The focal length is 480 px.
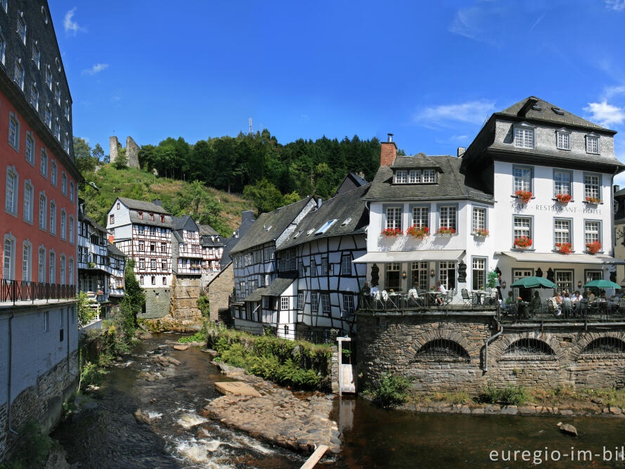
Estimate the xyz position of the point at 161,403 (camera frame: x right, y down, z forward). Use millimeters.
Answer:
(-6376, 7118, 20314)

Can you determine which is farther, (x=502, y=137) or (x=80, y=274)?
(x=80, y=274)

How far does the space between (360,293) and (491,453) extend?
8746mm

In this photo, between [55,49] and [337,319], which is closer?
[55,49]

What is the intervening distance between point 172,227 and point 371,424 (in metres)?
41.8

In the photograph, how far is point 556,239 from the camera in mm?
22878

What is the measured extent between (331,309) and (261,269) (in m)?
11.6

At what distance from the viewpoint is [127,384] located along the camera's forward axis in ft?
78.0

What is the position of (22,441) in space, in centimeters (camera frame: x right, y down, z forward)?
(-736, 525, 1226)

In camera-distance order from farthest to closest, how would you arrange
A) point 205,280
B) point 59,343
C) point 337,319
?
point 205,280 → point 337,319 → point 59,343

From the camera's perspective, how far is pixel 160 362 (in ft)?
94.9

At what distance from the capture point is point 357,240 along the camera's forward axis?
2390cm

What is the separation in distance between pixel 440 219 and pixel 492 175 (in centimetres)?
351

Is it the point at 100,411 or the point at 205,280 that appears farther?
the point at 205,280

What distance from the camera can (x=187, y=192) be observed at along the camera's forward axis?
3077 inches

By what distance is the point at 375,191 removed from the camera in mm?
22813

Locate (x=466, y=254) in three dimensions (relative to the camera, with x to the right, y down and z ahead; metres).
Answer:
(6.80, 0.87, 21.29)

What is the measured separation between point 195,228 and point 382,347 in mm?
41165

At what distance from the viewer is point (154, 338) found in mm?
41070

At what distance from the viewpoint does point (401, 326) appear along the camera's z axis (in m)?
18.9

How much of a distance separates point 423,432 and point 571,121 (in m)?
17.4

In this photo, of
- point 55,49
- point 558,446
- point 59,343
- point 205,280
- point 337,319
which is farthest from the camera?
point 205,280

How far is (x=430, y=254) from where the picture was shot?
21.4 metres
